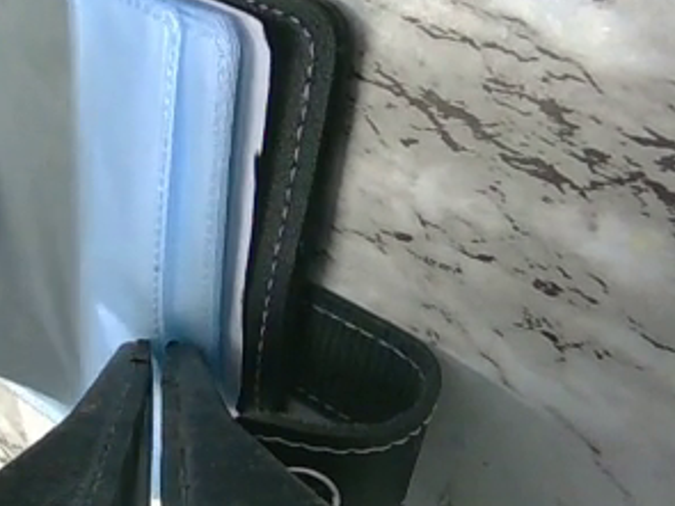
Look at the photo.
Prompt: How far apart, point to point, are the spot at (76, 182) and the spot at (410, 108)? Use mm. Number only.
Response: 57

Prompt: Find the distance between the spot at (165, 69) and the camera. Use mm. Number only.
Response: 117

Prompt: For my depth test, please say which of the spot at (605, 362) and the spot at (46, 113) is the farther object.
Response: spot at (46, 113)

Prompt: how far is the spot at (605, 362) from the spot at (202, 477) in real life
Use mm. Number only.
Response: 50

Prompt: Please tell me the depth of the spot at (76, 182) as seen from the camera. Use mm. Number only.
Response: 138

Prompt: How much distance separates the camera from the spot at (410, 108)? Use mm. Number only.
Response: 112

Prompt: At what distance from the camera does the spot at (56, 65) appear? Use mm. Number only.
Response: 130

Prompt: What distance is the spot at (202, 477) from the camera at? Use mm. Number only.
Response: 88

